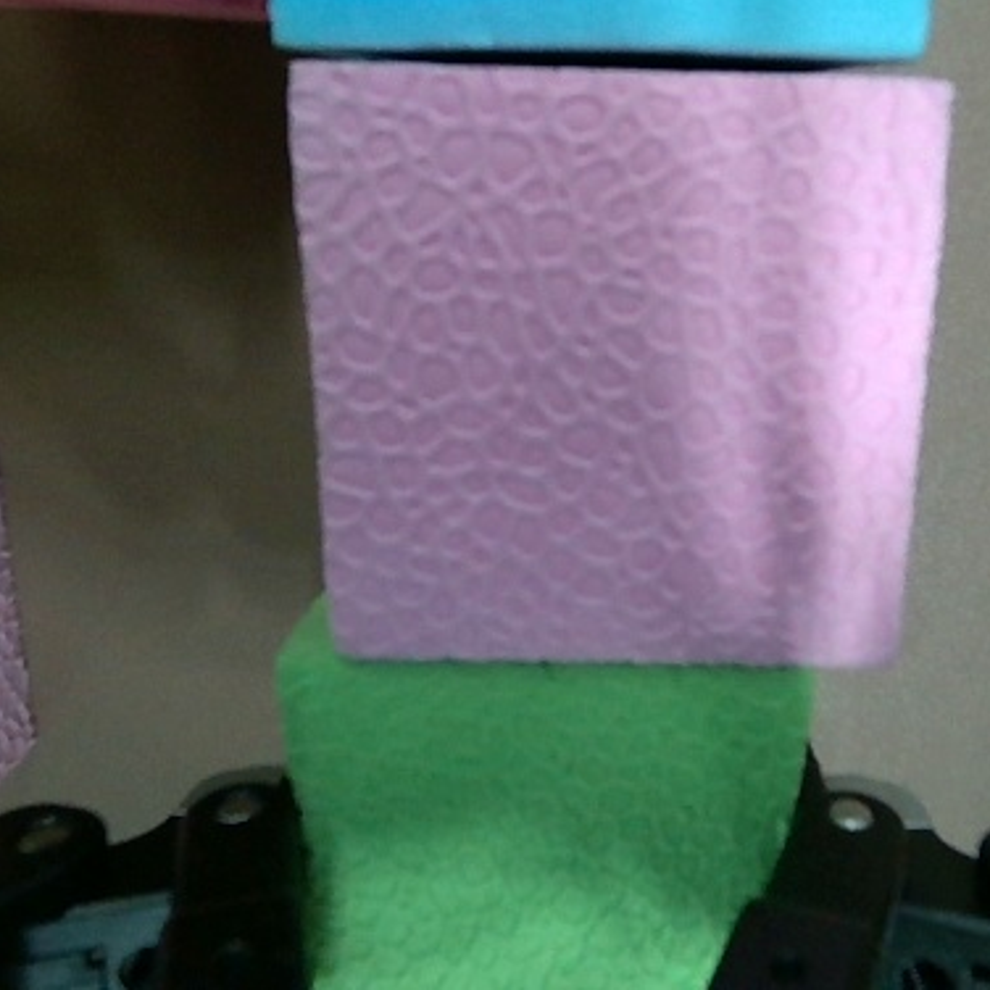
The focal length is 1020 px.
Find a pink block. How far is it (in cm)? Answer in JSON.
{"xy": [620, 306], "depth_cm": 9.6}
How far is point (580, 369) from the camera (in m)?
0.097
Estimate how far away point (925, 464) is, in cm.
16.7
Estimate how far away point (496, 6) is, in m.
0.092
